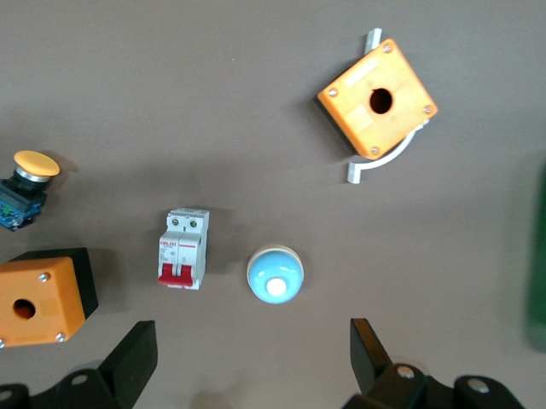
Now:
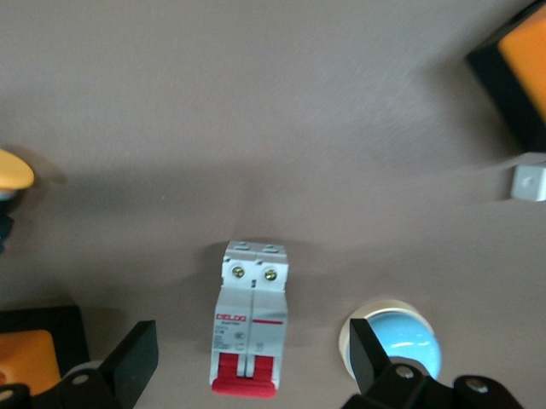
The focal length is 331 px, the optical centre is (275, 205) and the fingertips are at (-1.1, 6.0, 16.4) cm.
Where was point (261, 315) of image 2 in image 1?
[184, 242]
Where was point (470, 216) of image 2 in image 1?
[323, 193]
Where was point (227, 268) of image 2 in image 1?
[169, 220]
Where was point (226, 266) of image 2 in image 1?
[169, 219]
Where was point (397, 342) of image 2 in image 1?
[277, 268]
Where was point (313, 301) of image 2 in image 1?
[229, 244]
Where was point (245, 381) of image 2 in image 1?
[176, 277]
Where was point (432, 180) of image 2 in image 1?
[299, 171]
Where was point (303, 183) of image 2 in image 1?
[221, 173]
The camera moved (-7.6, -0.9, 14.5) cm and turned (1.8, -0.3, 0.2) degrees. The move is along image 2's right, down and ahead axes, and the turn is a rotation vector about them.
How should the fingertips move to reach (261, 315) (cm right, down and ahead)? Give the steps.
In image 1: (184, 242)
Lens distortion: small
Without the rotation = (184, 242) rotated by (-1.8, 0.3, -0.2) degrees = (186, 253)
Disparity in x = 186 - 261 = -75 px
Pixels from centre = 186 - 275 = -89 px
Depth = (focal length · move right - pixels from centre · move ahead) / disparity = (331 · (-7.6) - (-89) · 14.5) / (-75) = (-2515.6 - (-1290.5)) / (-75) = -1225.1 / (-75) = 16.3 cm
Right of the camera = (x - centre x) · depth / focal length = (261 - 275) · 16.3 / 331 = -0.7 cm
Down from the camera = (y - centre y) · depth / focal length = (315 - 205) · 16.3 / 331 = 5.4 cm
From the fingertips = (right, down, depth) - fingertips = (-0.7, 5.4, 16.3) - (-1.1, 6.0, 16.4) = (0.4, -0.6, -0.1) cm
Between the fingers? yes
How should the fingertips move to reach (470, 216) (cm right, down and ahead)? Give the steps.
In image 1: (323, 193)
Lens distortion: small
Without the rotation = (323, 193) rotated by (-1.8, 0.3, -0.2) degrees = (325, 203)
Disparity in x = 325 - 470 = -145 px
Pixels from centre = 325 - 275 = 50 px
Depth = (focal length · move right - pixels from centre · move ahead) / disparity = (331 · (-7.6) - 50 · 14.5) / (-145) = (-2515.6 - 725) / (-145) = -3240.6 / (-145) = 22.3 cm
Right of the camera ≈ 13.3 cm
Down from the camera ≈ 0.7 cm
From the fingertips = (right, down, depth) - fingertips = (13.3, 0.7, 22.3) - (-1.1, 6.0, 16.4) = (14.4, -5.3, 5.9) cm
Between the fingers? no
